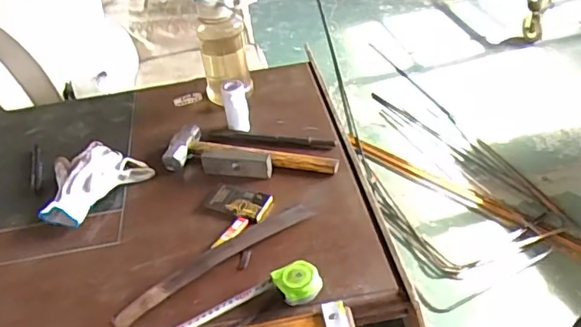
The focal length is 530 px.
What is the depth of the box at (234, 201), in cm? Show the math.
Edges: (210, 194), (268, 210)
Real size ≈ 9.9 cm
Size in the image = √((268 − 210)² + (210 − 194)²) = 60 px
Distance from the camera = focal length × real size / size in the image = 530 × 9.9 / 60 = 87.5 cm
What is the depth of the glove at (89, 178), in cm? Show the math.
Edges: (39, 219), (131, 157)
Real size ≈ 19.6 cm
Size in the image = √((131 − 39)² + (219 − 157)²) = 111 px
Distance from the camera = focal length × real size / size in the image = 530 × 19.6 / 111 = 93.6 cm
